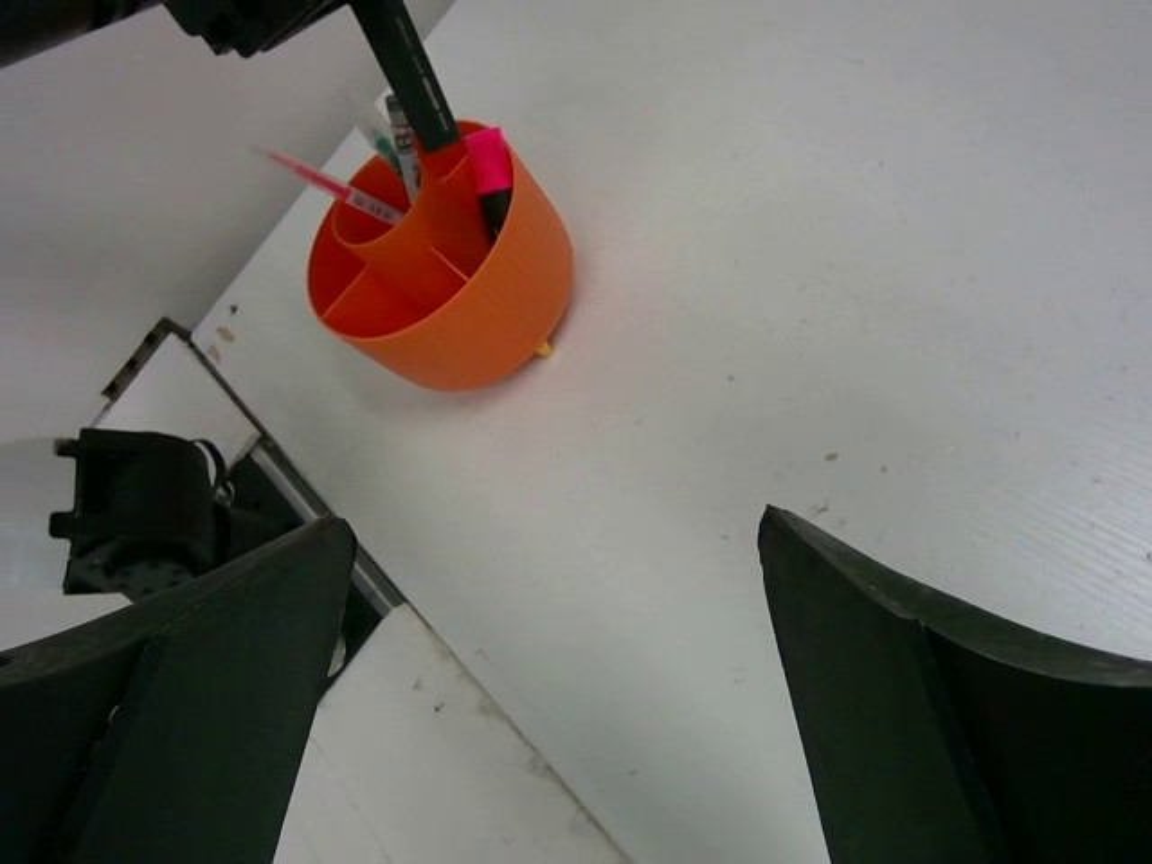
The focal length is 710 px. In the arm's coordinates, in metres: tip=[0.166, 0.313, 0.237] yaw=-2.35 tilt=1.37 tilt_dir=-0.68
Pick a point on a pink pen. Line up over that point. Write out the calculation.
Pink pen: at (346, 193)
Where the gripper would land: (776, 670)
Error right in the picture ~ -0.176 m
Error up in the picture ~ 0.249 m
Picture right, in the arm's axes = (cos(yaw), sin(yaw)) = (cos(-2.35), sin(-2.35)) = (-0.703, -0.711)
Picture up, in the arm's axes = (-sin(yaw), cos(yaw)) = (0.711, -0.703)
Move = error right * picture right + error up * picture up = -0.176 * (-0.703, -0.711) + 0.249 * (0.711, -0.703) = (0.301, -0.050) m
Target = tip + move = (0.166, 0.313) + (0.301, -0.050) = (0.467, 0.263) m
Distance to move = sqrt(0.301**2 + (-0.050)**2) = 0.305 m
Already lined up (within 0.02 m)? 0.305 >= 0.02, so no
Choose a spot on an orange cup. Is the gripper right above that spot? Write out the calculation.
Orange cup: at (445, 310)
Where the gripper would land: (776, 670)
Error right in the picture ~ -0.123 m
Error up in the picture ~ 0.172 m
Picture right, in the arm's axes = (cos(yaw), sin(yaw)) = (cos(-2.35), sin(-2.35)) = (-0.703, -0.711)
Picture up, in the arm's axes = (-sin(yaw), cos(yaw)) = (0.711, -0.703)
Move = error right * picture right + error up * picture up = -0.123 * (-0.703, -0.711) + 0.172 * (0.711, -0.703) = (0.209, -0.033) m
Target = tip + move = (0.166, 0.313) + (0.209, -0.033) = (0.375, 0.280) m
Distance to move = sqrt(0.209**2 + (-0.033)**2) = 0.212 m
Lined up (within 0.02 m)? 0.212 >= 0.02, so no
